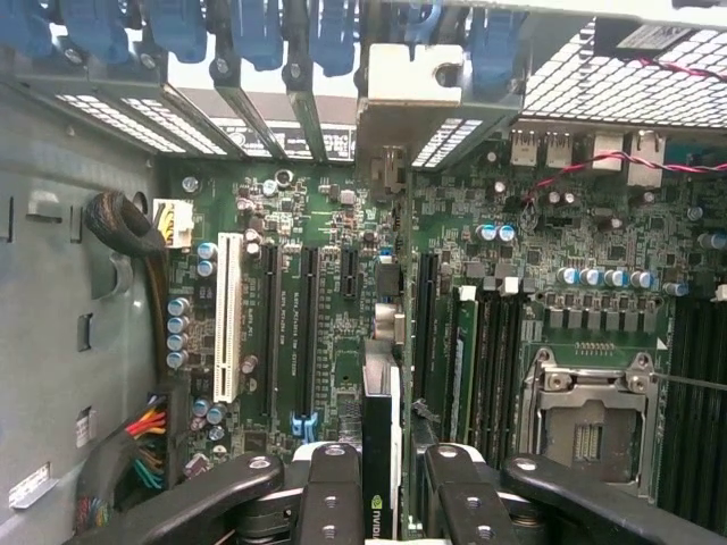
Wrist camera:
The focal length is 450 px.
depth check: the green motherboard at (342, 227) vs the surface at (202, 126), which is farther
The green motherboard at (342, 227).
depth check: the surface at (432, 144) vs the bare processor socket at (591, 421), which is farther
The bare processor socket at (591, 421).
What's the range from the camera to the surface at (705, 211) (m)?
0.241 m.
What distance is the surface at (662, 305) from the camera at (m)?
0.243 m.
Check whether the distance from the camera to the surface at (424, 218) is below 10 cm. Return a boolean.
False
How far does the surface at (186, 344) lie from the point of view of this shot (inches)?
9.2 in.
